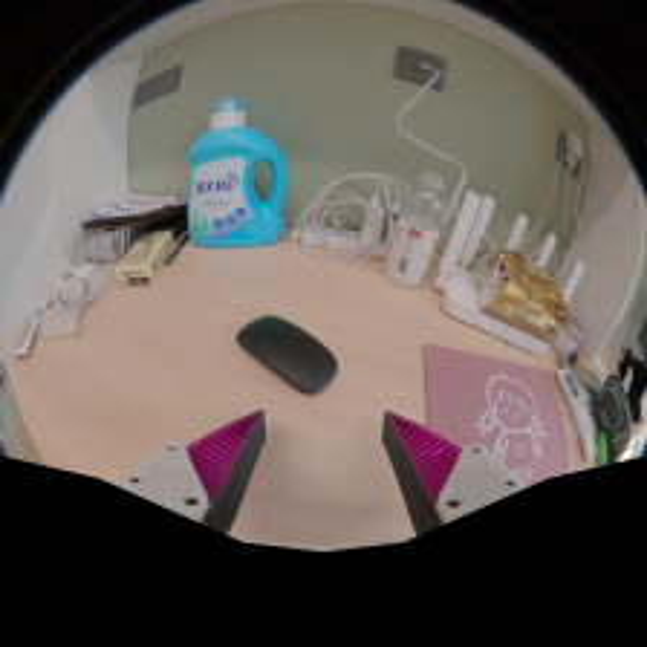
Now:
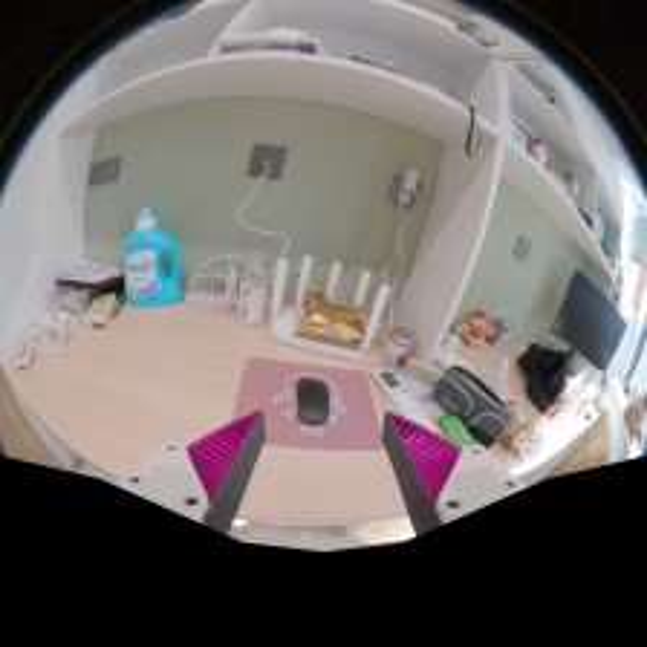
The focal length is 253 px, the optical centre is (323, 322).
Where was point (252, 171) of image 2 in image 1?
[401, 75]
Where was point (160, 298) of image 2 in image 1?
[249, 235]
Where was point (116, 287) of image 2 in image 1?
[174, 222]
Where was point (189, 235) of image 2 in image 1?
[298, 146]
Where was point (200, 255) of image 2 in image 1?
[316, 176]
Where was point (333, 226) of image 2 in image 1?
[507, 168]
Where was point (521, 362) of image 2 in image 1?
[622, 368]
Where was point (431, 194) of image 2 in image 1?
[586, 167]
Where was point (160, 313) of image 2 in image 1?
[249, 258]
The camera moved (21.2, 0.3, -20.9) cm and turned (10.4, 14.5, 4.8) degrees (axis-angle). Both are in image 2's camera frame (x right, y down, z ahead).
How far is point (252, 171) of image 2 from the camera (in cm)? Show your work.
Match in image 1: (401, 75)
Lens distortion: too large to triangulate
Depth by eye ≈ 54.9 cm
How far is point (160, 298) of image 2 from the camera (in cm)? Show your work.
Match in image 1: (249, 235)
Lens distortion: too large to triangulate
Depth by eye ≈ 59.2 cm
